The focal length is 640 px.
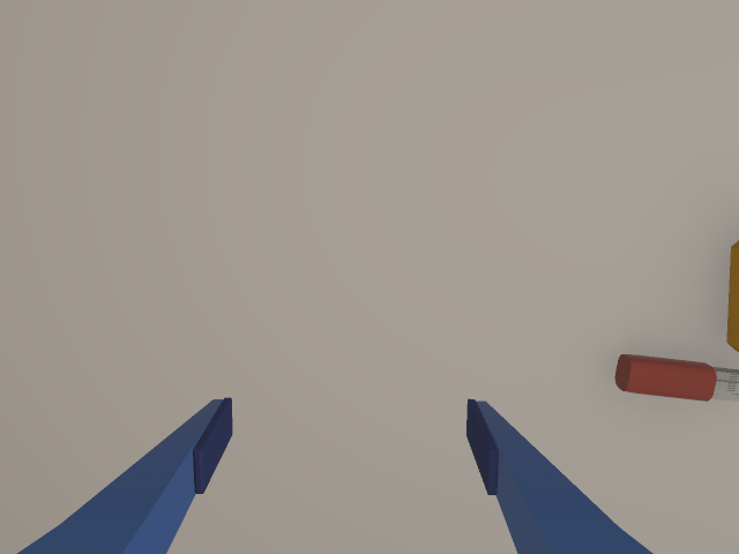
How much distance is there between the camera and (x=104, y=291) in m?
0.26

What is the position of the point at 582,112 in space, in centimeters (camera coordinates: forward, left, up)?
(24.9, -8.3, 6.4)

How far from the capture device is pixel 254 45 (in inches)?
9.64

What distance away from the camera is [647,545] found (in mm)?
282

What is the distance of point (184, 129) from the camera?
251 millimetres

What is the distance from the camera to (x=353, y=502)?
0.28m

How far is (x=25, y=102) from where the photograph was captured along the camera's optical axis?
0.25 m

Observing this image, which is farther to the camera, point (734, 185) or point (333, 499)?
point (333, 499)

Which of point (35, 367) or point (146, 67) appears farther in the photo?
point (35, 367)

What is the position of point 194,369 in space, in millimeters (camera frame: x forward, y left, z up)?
(268, 74, -39)

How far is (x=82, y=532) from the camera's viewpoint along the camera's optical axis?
0.336ft

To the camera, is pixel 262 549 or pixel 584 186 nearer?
pixel 584 186

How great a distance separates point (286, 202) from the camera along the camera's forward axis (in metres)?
0.26

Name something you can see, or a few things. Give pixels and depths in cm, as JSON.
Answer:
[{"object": "plug", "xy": [676, 379], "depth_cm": 25.3}]

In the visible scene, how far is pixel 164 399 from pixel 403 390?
0.10m

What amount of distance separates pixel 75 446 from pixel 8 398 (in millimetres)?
34

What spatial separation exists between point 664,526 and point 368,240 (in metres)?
0.18

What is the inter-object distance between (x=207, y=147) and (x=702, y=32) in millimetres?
196
